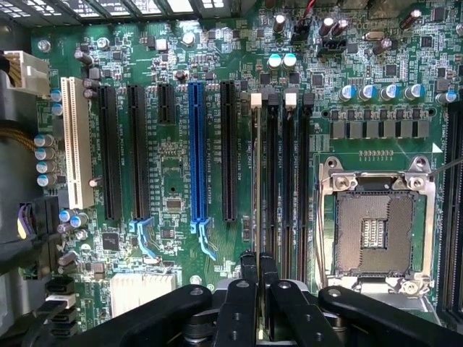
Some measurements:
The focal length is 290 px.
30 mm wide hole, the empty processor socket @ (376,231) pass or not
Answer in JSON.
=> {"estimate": false}
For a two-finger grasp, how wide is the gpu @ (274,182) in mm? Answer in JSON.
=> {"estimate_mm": null}
